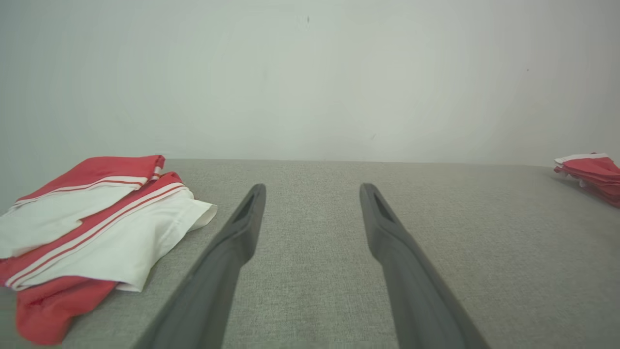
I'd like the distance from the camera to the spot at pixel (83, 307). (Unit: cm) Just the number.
16.0
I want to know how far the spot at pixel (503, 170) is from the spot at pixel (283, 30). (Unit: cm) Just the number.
54.5
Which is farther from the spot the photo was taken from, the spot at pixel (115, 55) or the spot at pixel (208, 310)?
spot at pixel (115, 55)
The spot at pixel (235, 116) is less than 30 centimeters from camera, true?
Nope.
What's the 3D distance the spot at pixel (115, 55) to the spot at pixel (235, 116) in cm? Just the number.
25.6
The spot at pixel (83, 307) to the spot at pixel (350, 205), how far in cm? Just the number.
27.1
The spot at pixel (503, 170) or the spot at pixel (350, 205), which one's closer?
spot at pixel (350, 205)
